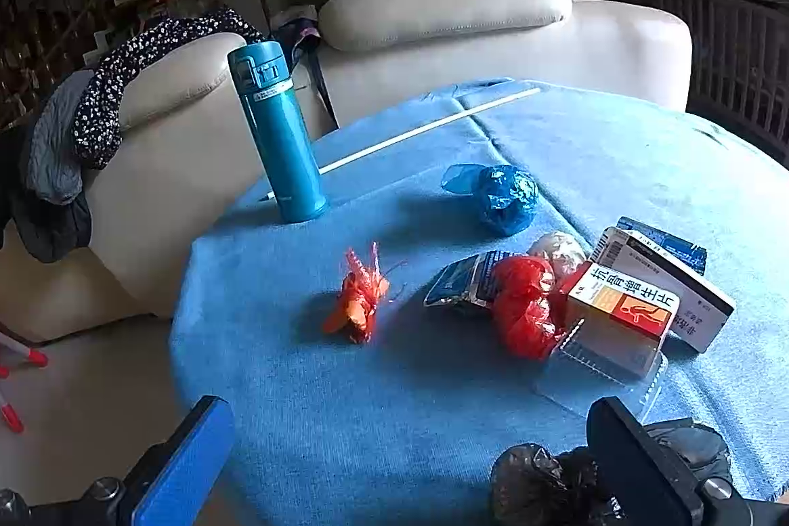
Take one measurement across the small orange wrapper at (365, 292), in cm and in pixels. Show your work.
Real size: about 4.1 cm
Opposite edges: (342, 286), (383, 298)
Size in the image = sqrt((383 - 342)^2 + (298 - 286)^2) = 43 px
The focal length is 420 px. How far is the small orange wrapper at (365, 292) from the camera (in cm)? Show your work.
Distance = focal length * real size / size in the image = 420 * 4.1 / 43 = 40.0 cm
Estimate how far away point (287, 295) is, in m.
0.439
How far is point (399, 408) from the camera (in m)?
0.310
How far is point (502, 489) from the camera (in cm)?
21.0
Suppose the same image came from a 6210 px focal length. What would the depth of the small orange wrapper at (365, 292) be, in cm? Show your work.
Distance = focal length * real size / size in the image = 6210 * 4.1 / 43 = 592.1 cm
